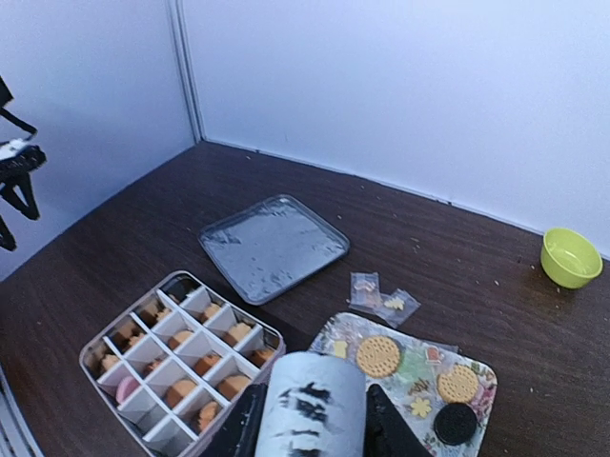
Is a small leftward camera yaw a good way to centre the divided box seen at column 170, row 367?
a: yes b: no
a

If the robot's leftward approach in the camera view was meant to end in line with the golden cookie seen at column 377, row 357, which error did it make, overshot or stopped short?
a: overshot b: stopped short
a

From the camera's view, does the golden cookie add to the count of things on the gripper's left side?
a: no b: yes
a

